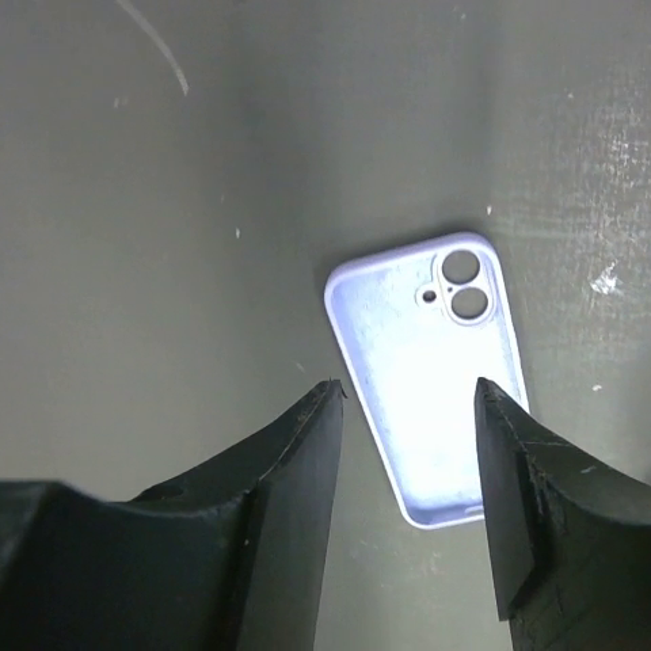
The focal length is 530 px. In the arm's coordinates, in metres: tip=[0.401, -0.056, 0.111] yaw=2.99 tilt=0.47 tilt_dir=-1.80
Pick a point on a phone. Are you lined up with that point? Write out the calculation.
Phone: at (418, 312)
Going straight down, the gripper lands at: (400, 291)
Offset right in the picture ~ 0.008 m
Offset up in the picture ~ -0.010 m
Picture right, in the arm's axes = (cos(yaw), sin(yaw)) = (cos(2.99), sin(2.99)) = (-0.989, 0.151)
Picture up, in the arm's axes = (-sin(yaw), cos(yaw)) = (-0.151, -0.989)
Move = offset right * picture right + offset up * picture up = 0.008 * (-0.989, 0.151) + (-0.010) * (-0.151, -0.989) = (-0.006, 0.011) m
New position = tip + move = (0.401, -0.056) + (-0.006, 0.011) = (0.395, -0.045) m
Length of the move = sqrt((-0.006)**2 + 0.011**2) = 0.013 m
Lined up (within 0.02 m)? 0.013 < 0.02, so yes
